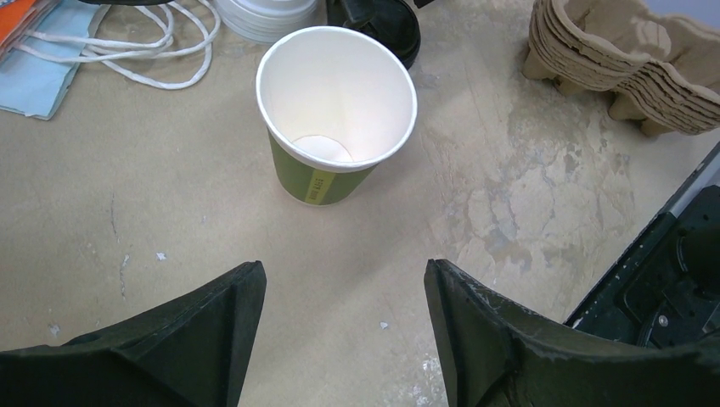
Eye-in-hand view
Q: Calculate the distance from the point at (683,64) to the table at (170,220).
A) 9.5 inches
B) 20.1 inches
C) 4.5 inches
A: B
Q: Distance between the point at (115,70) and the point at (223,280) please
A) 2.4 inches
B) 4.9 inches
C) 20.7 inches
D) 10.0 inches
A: D
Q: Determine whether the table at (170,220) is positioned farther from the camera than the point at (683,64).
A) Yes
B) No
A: B
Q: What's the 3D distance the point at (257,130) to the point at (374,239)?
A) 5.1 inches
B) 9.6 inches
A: A
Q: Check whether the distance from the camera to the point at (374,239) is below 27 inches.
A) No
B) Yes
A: B
